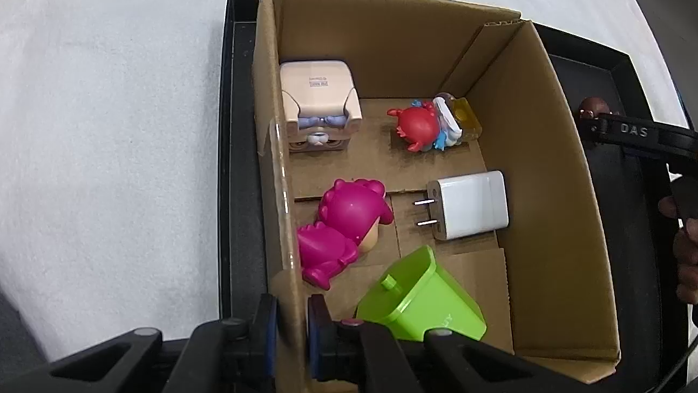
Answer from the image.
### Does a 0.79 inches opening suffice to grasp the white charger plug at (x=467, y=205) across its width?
no

